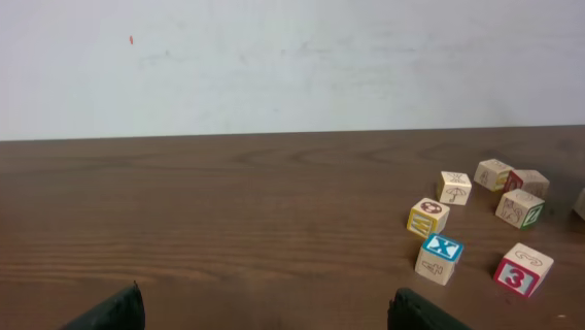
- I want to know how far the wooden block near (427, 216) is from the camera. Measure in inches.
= 13.6
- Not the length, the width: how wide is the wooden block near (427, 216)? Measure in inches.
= 1.5
